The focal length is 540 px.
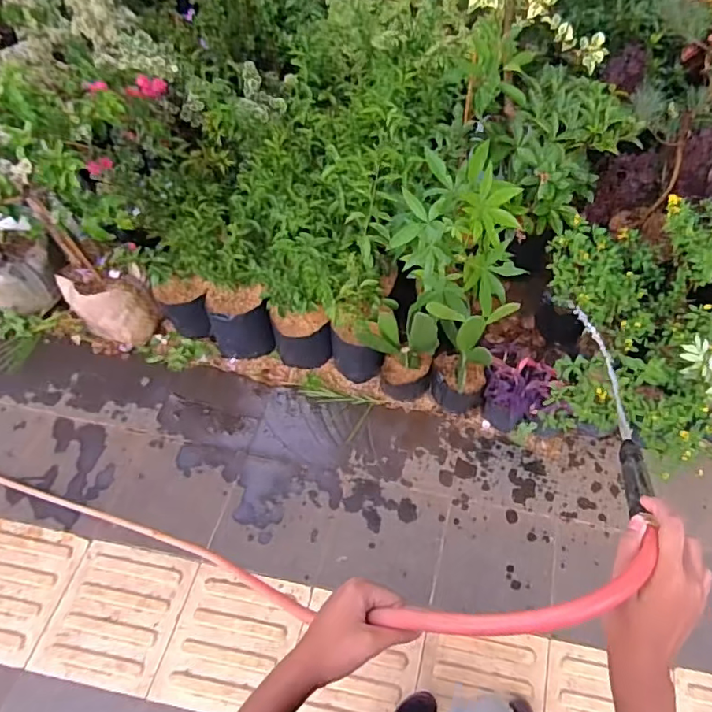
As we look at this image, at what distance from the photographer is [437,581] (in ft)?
4.417

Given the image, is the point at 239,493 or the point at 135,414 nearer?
the point at 239,493

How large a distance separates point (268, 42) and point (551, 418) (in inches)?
71.29

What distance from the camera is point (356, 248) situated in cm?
145.8

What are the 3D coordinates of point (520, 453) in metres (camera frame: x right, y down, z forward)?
(0.480, 0.280, 1.494)

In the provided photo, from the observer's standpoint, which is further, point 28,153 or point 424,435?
point 424,435

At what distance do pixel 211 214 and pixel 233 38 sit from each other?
888 millimetres

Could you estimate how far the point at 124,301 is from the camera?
66.89 inches

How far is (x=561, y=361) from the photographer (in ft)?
4.471

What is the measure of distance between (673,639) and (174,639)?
48.42 inches

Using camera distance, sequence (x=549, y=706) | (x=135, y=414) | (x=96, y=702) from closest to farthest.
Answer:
(x=549, y=706) → (x=96, y=702) → (x=135, y=414)

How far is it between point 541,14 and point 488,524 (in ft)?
4.610

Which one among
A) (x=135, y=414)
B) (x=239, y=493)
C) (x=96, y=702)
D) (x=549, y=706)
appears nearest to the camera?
(x=549, y=706)

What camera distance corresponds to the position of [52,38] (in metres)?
1.836

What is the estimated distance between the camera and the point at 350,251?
1.467 metres

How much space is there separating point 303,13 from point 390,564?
5.825 feet

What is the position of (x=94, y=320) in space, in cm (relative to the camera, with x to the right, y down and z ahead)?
(-73.2, -10.3, 171.5)

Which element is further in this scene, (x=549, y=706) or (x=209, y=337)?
(x=209, y=337)

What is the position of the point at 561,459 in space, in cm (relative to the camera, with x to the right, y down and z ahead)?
(59.8, 29.8, 147.5)

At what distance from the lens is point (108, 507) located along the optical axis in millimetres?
1524

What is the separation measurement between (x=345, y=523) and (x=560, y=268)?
2.941 ft

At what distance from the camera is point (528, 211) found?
1537 mm

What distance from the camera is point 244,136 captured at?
69.57 inches
